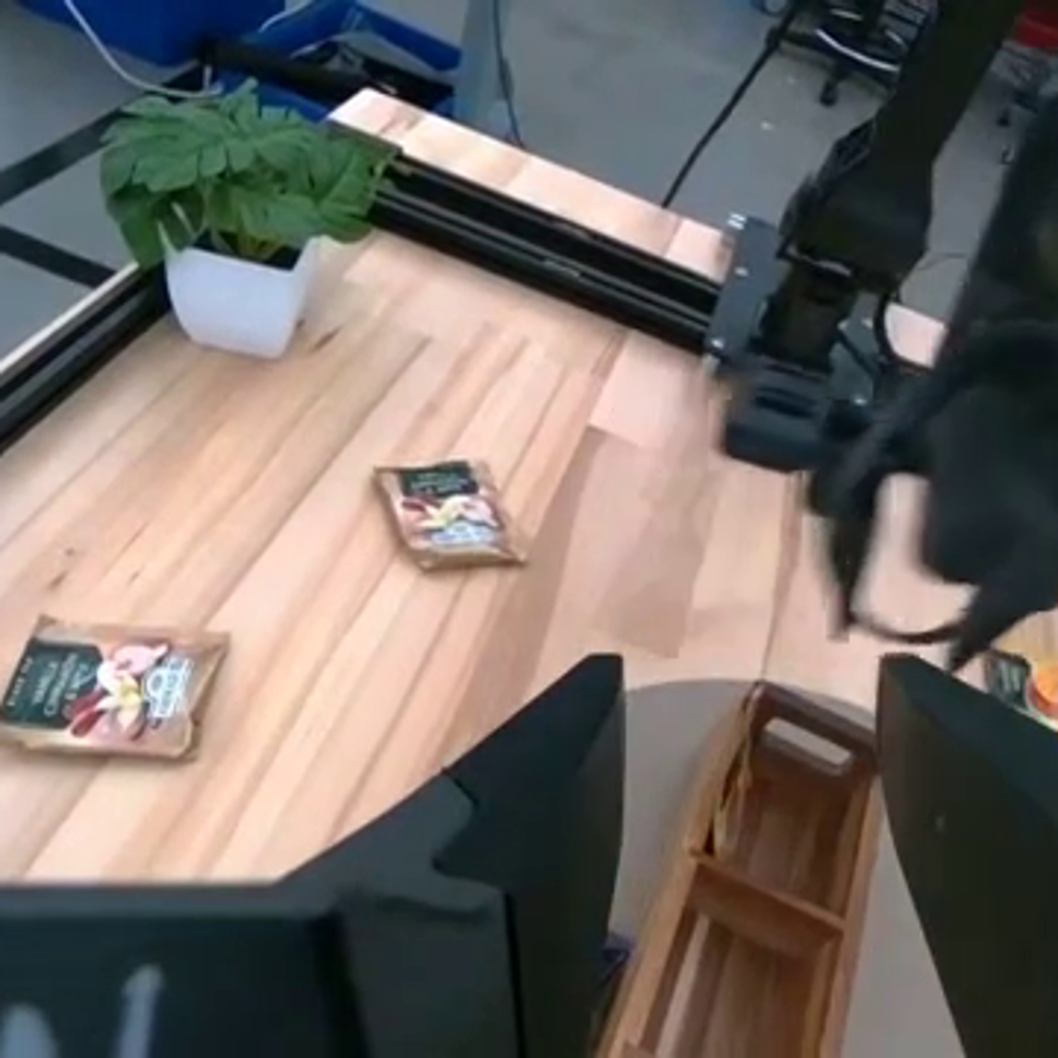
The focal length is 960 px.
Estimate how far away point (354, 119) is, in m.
0.741
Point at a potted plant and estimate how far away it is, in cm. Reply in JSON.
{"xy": [233, 180], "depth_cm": 46.0}
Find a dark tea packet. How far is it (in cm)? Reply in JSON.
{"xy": [110, 689], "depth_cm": 38.6}
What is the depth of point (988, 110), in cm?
383.8
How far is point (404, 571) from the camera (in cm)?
47.8
